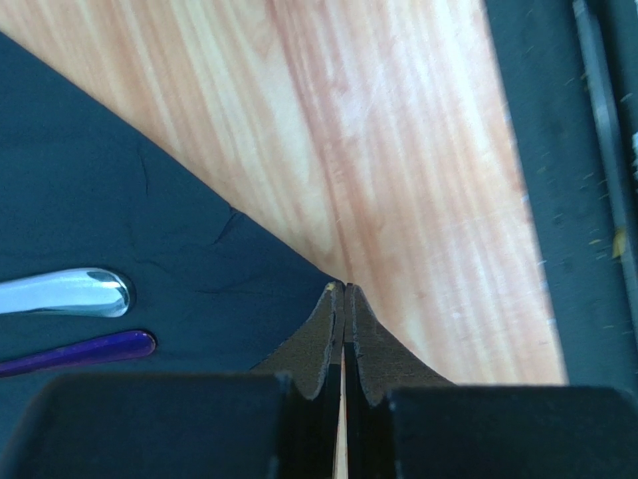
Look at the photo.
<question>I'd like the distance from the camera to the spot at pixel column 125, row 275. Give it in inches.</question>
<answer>Its depth is about 6.7 in.</answer>
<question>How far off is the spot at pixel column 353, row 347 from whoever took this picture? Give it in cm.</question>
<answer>The spot at pixel column 353, row 347 sits about 9.2 cm away.</answer>
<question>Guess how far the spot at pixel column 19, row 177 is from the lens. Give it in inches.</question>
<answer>Around 6.7 in.</answer>
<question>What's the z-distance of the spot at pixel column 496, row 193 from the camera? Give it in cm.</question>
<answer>I'd estimate 15.1 cm.</answer>
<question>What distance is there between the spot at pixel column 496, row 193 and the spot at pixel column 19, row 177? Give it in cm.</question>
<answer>Roughly 17.8 cm in a straight line.</answer>
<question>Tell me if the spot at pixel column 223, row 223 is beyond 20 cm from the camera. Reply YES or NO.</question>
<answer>NO</answer>
